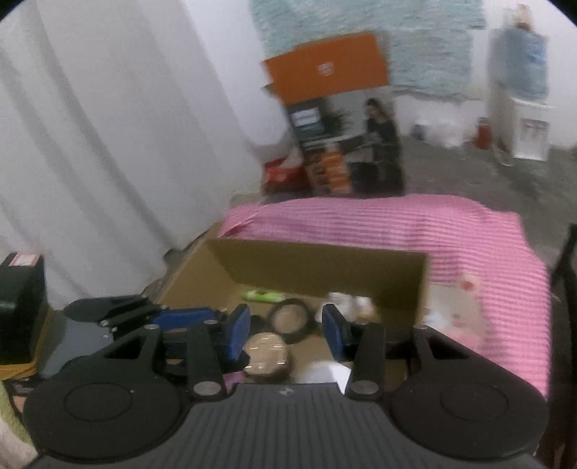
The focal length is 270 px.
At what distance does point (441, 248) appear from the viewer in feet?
1.10

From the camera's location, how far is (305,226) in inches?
17.67

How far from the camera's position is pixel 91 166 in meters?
0.89

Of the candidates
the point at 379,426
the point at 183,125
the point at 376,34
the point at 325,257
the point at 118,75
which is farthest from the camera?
the point at 183,125

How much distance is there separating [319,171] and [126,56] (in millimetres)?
1063

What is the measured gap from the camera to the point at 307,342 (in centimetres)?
32.8

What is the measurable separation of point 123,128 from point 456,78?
5.506 feet

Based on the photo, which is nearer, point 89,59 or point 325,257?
point 325,257

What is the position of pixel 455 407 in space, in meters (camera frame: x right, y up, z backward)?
(0.037, -0.035, -0.044)

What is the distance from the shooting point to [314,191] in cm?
122.2

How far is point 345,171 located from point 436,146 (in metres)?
0.66

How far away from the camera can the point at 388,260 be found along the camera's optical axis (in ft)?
0.86

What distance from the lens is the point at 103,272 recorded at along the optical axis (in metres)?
1.00

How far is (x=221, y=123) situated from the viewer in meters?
1.25

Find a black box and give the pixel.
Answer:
(21, 306)

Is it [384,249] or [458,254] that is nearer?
[384,249]

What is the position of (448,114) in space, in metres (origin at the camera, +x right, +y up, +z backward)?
(0.927, 0.766, -1.217)

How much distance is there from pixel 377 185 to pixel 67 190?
1299mm
